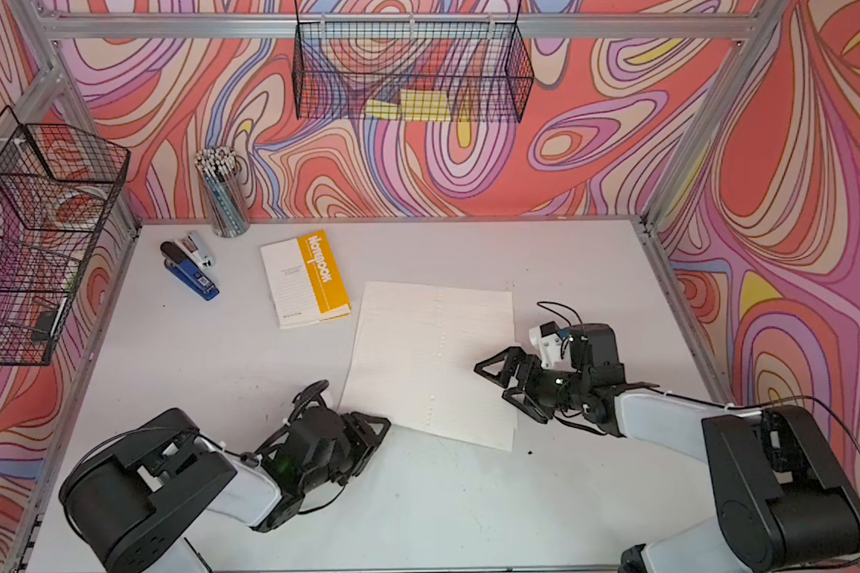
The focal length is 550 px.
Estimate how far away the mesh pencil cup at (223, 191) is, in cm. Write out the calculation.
Real span ≈ 20.0 cm
Endpoints: (214, 145), (232, 237)
Apparent span = sqrt((232 - 214)^2 + (237 - 145)^2) = 94 px
Depth = focal length * real span / apparent span = 550 * 20.0 / 94 = 117.0 cm
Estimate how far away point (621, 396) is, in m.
0.666
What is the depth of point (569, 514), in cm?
83.5
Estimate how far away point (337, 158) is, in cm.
114.3
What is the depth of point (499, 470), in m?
0.878
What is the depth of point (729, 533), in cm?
48.5
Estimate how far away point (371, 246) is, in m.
1.207
